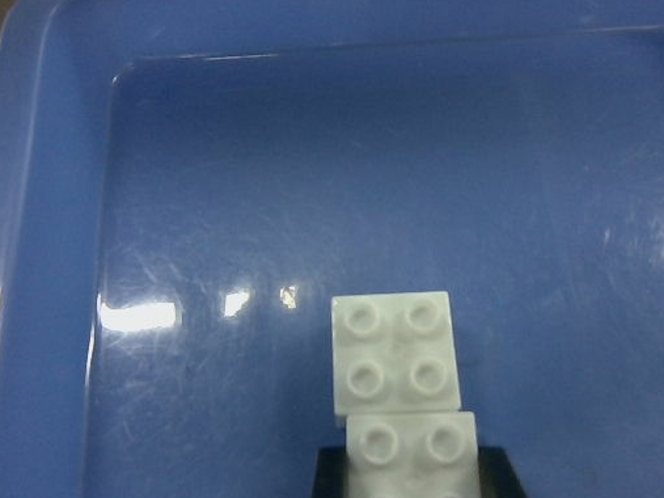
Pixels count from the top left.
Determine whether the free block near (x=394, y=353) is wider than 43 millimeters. No
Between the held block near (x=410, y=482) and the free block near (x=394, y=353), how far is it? Approx. 3.2 centimeters
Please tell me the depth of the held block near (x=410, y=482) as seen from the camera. Approx. 14.4 centimeters
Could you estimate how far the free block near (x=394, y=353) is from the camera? Approx. 15.8 centimeters
